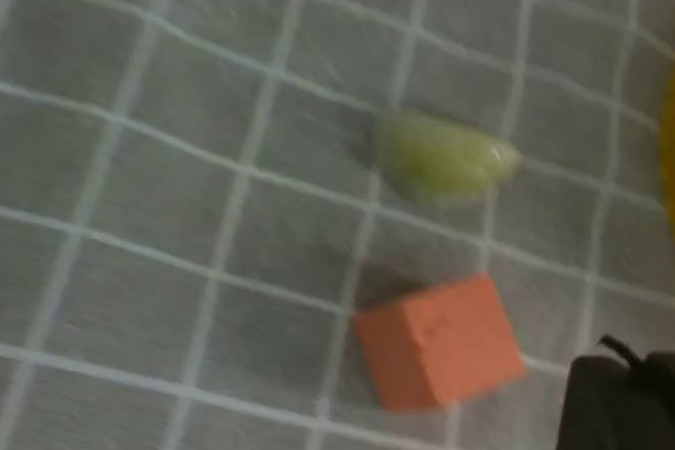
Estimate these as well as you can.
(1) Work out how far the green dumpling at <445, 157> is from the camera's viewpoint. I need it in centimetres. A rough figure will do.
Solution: 33 cm
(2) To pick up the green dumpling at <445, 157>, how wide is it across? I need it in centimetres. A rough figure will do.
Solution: 3 cm
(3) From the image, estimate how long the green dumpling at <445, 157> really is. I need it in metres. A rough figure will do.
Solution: 0.05 m
